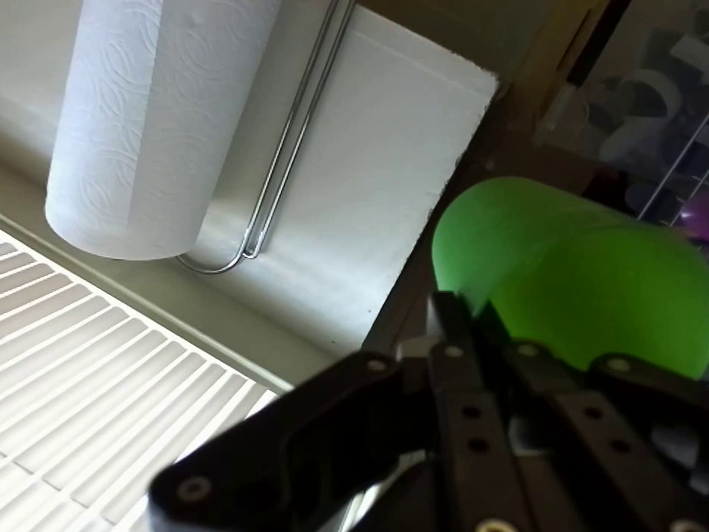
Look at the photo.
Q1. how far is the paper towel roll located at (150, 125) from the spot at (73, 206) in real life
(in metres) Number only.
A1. 0.101

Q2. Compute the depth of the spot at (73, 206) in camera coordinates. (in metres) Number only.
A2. 0.448

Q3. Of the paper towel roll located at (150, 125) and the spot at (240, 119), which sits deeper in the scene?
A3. spot at (240, 119)

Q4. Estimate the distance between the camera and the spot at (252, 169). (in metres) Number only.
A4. 0.543

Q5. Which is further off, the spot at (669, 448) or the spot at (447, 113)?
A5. spot at (447, 113)

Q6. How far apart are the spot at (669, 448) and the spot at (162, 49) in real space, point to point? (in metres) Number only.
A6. 0.390

